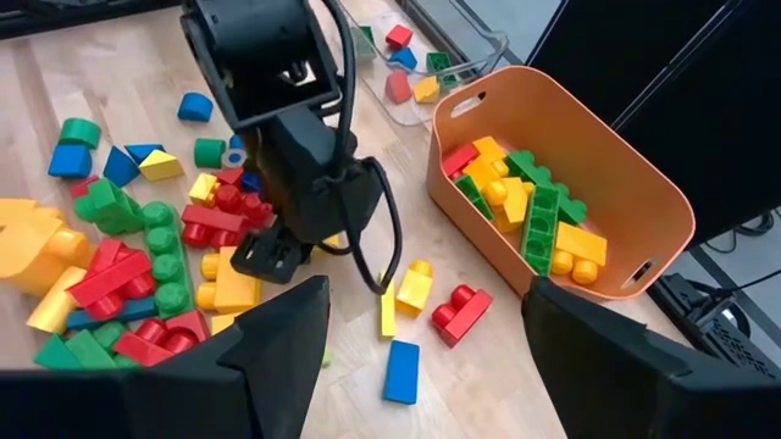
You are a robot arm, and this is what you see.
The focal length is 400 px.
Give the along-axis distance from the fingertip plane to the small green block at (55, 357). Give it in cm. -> About 17.7 cm
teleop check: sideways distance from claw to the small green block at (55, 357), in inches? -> 11.9 in to the left
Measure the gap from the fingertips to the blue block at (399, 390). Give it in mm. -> About 304 mm
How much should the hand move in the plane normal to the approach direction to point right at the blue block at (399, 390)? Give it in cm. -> 0.4 cm to the left; 22.9 cm down
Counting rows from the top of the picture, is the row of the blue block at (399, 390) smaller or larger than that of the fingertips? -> Larger
